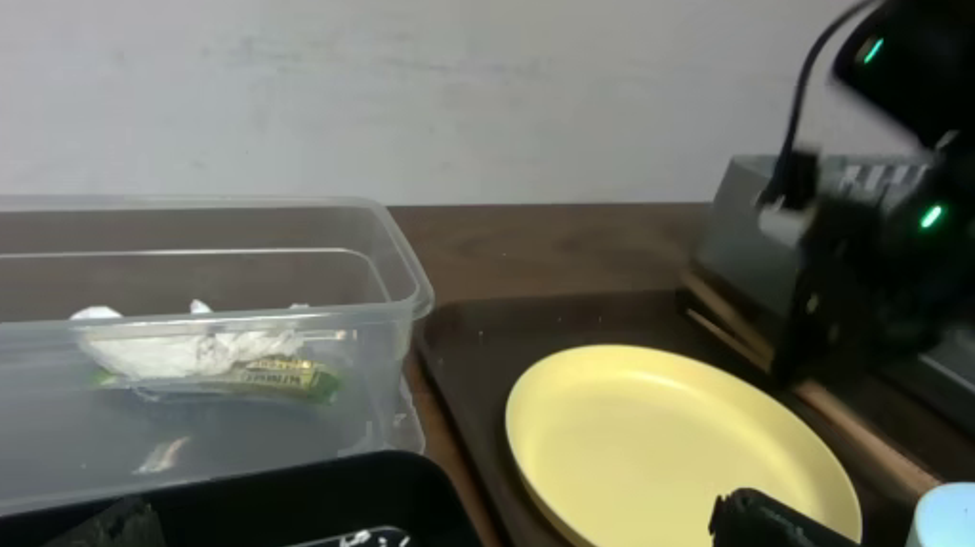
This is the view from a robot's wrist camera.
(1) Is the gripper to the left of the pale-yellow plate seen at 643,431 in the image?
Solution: Yes.
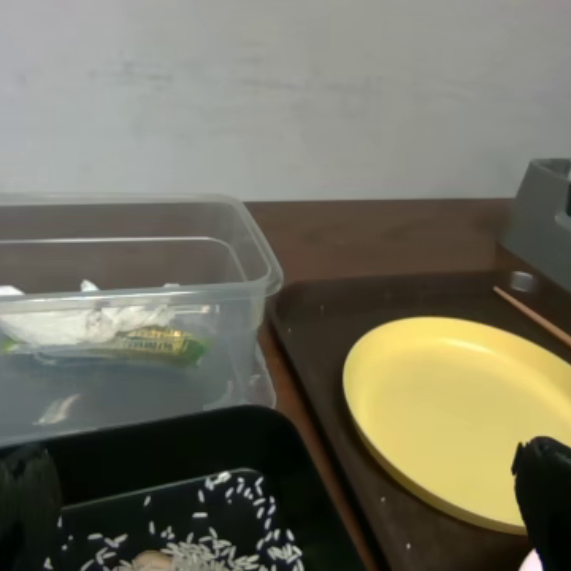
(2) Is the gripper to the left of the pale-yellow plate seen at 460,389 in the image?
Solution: Yes.
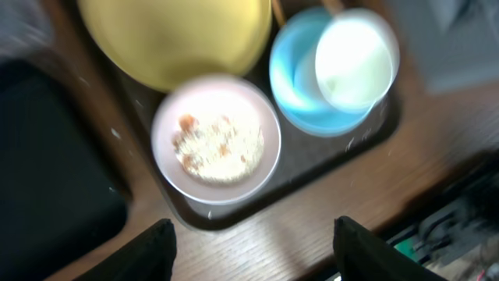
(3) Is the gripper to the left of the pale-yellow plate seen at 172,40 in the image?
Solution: No.
